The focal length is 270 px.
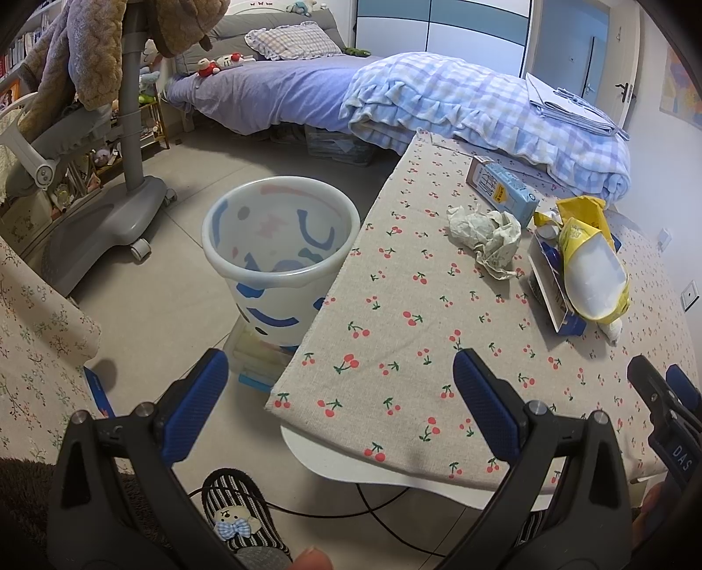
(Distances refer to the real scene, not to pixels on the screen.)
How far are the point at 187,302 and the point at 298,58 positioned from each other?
5.016ft

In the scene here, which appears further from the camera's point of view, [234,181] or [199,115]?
[199,115]

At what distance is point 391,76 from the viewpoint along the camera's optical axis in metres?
0.485

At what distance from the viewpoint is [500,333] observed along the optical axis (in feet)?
0.674

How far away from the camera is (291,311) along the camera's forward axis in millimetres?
313

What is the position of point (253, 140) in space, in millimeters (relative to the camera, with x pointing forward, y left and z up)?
(1201, 443, 690)

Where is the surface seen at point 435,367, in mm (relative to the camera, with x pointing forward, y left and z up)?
(186, -71, -68)

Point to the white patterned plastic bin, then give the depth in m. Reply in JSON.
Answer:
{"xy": [281, 246], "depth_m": 0.441}

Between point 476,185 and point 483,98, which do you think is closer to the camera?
point 476,185

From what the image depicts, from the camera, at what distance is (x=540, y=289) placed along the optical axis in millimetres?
223

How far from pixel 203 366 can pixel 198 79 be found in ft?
4.859

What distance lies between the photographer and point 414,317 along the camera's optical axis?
0.215 meters

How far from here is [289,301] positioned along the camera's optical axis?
0.293 m

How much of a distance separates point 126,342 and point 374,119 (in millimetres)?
799

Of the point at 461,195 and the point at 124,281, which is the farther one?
the point at 124,281

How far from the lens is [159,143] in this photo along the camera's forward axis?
4.221ft

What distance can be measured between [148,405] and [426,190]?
372 millimetres

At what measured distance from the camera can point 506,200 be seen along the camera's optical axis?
0.302 meters
